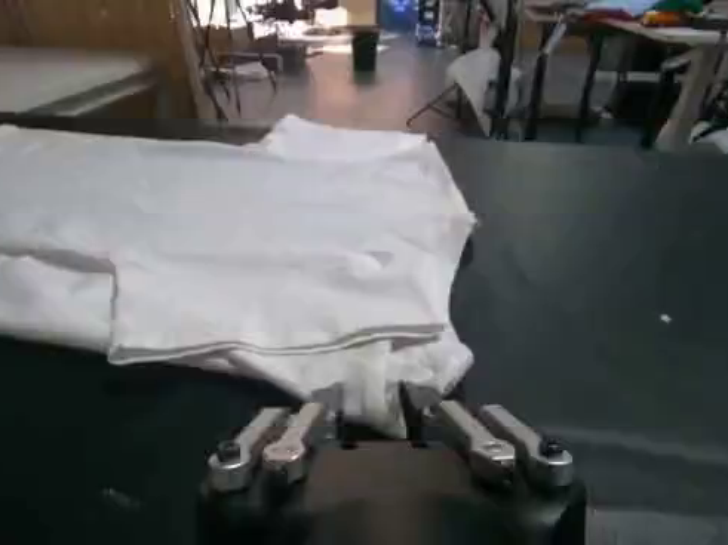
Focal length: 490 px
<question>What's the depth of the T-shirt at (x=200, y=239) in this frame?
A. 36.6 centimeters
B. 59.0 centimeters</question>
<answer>A.</answer>
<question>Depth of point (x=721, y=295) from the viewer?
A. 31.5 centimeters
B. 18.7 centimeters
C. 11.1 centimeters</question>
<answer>A.</answer>
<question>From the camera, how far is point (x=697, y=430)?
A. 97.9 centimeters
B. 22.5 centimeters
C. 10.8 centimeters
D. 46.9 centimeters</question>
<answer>B.</answer>
